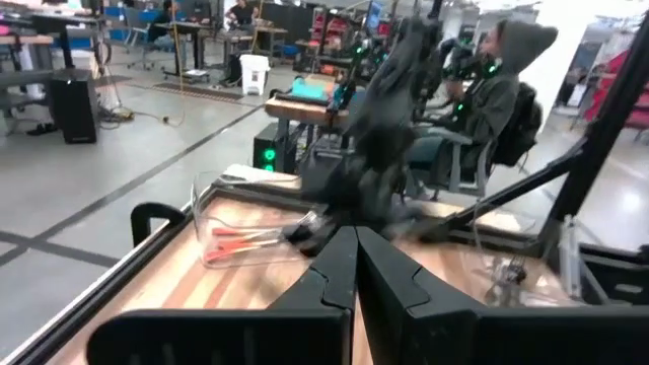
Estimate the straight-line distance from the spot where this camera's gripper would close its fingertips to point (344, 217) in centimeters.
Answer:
25.3

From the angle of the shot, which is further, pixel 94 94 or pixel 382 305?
pixel 94 94

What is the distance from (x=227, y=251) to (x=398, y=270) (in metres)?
0.546

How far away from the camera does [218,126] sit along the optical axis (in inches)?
158.71

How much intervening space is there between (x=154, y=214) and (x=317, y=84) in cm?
161.2

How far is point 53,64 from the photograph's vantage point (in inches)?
134.05

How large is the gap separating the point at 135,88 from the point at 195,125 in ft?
5.907

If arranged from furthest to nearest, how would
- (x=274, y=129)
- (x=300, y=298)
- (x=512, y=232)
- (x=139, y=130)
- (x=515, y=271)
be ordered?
(x=139, y=130) > (x=274, y=129) > (x=512, y=232) > (x=515, y=271) > (x=300, y=298)

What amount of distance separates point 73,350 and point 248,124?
158.15 inches

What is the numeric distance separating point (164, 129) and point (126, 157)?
833 mm

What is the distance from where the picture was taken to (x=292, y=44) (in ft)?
16.519

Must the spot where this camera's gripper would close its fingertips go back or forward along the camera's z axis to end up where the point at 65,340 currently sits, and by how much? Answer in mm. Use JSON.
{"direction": "forward", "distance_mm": 282}

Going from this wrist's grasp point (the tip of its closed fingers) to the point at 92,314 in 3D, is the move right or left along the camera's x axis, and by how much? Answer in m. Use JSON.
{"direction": "left", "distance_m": 0.319}

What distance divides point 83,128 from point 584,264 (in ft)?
12.202

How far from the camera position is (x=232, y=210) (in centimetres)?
71.3

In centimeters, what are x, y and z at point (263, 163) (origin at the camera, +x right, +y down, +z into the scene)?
(-45.3, -15.3, 234.9)

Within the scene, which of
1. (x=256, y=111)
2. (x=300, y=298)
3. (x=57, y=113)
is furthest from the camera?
(x=256, y=111)

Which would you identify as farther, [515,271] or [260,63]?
[260,63]

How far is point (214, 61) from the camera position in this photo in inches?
221.61

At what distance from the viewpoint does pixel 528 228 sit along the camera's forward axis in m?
0.731

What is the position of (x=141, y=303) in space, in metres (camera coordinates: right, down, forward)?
(-0.261, 0.167, 0.459)

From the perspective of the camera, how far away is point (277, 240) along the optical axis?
0.615 meters

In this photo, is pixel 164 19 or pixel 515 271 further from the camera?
pixel 164 19

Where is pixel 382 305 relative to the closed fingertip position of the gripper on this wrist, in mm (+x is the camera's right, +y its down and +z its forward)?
(2, 8, -36)

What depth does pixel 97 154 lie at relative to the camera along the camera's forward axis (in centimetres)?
291.6

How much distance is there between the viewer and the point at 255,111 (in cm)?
482.1

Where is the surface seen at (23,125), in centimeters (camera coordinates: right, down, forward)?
(-300.8, -59.6, 322.8)
